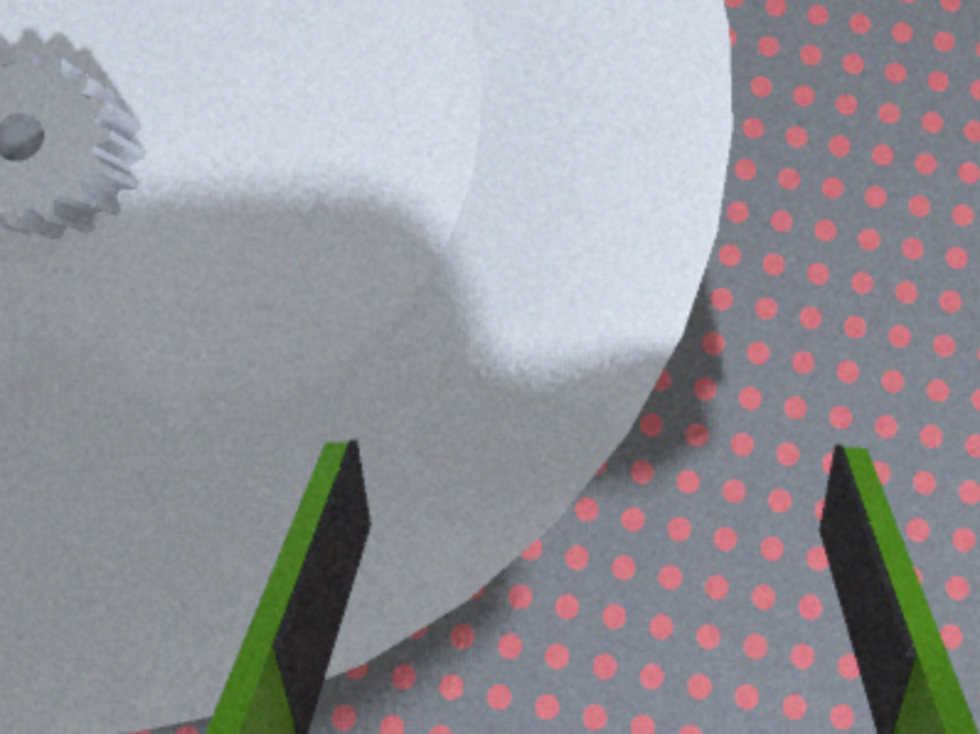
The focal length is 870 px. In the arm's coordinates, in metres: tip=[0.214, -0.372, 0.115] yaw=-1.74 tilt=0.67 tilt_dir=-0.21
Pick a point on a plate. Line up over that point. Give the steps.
Plate: pixel (316, 208)
Where the gripper would land if it went straight down: (590, 471)
Gap right in the image ≈ -0.056 m
Gap up in the image ≈ 0.050 m
Image right, in the arm's axes = (cos(yaw), sin(yaw)) = (cos(-1.74), sin(-1.74)) = (-0.168, -0.986)
Image up, in the arm's axes = (-sin(yaw), cos(yaw)) = (0.986, -0.168)
Move = gap right * image right + gap up * image up = -0.056 * (-0.168, -0.986) + 0.050 * (0.986, -0.168) = (0.059, 0.047) m
Goal = tip + move = (0.214, -0.372) + (0.059, 0.047) = (0.273, -0.325) m
Distance to move = sqrt(0.059^2 + 0.047^2) = 0.075 m
Lined up before the move (within 0.02 m)? 0.075 >= 0.02, so no
